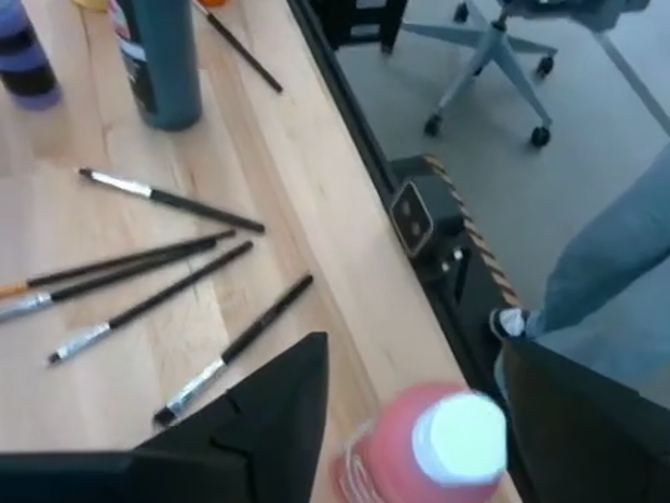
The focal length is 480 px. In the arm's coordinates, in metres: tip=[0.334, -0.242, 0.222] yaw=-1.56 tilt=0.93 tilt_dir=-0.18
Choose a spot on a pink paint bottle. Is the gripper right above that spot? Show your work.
Pink paint bottle: pixel (407, 466)
Where the gripper would land: (304, 484)
Error right in the image ≈ 0.019 m
Error up in the image ≈ -0.011 m, after correcting for the viewing angle (in raw pixels, the point is above the landing spot)
Image right, in the arm's axes = (cos(yaw), sin(yaw)) = (cos(-1.56), sin(-1.56)) = (0.011, -1.000)
Image up, in the arm's axes = (-sin(yaw), cos(yaw)) = (1.000, 0.011)
Move = error right × image right + error up × image up = 0.019 × (0.011, -1.000) + (-0.011) × (1.000, 0.011) = (-0.011, -0.019) m
New position = tip + move = (0.334, -0.242) + (-0.011, -0.019) = (0.323, -0.261) m
Distance to move = √((-0.011)² + (-0.019)²) = 0.022 m
Lined up (within 0.02 m)? 0.022 ≥ 0.02, so no
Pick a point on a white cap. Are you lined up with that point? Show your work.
White cap: pixel (466, 438)
Where the gripper would land: (304, 484)
Error right in the image ≈ 0.031 m
Error up in the image ≈ -0.006 m, after correcting for the viewing angle (in raw pixels, the point is above the landing spot)
Image right, in the arm's axes = (cos(yaw), sin(yaw)) = (cos(-1.56), sin(-1.56)) = (0.011, -1.000)
Image up, in the arm's axes = (-sin(yaw), cos(yaw)) = (1.000, 0.011)
Move = error right × image right + error up × image up = 0.031 × (0.011, -1.000) + (-0.006) × (1.000, 0.011) = (-0.006, -0.031) m
New position = tip + move = (0.334, -0.242) + (-0.006, -0.031) = (0.328, -0.273) m
Distance to move = √((-0.006)² + (-0.031)²) = 0.032 m
Lined up (within 0.02 m)? 0.032 ≥ 0.02, so no
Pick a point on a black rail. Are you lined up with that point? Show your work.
Black rail: pixel (373, 160)
Where the gripper would land: (304, 484)
Error right in the image ≈ 0.036 m
Error up in the image ≈ 0.251 m
Image right, in the arm's axes = (cos(yaw), sin(yaw)) = (cos(-1.56), sin(-1.56)) = (0.011, -1.000)
Image up, in the arm's axes = (-sin(yaw), cos(yaw)) = (1.000, 0.011)
Move = error right × image right + error up × image up = 0.036 × (0.011, -1.000) + 0.251 × (1.000, 0.011) = (0.251, -0.033) m
New position = tip + move = (0.334, -0.242) + (0.251, -0.033) = (0.585, -0.275) m
Distance to move = √(0.251² + (-0.033)²) = 0.253 m
Lined up (within 0.02 m)? 0.253 ≥ 0.02, so no
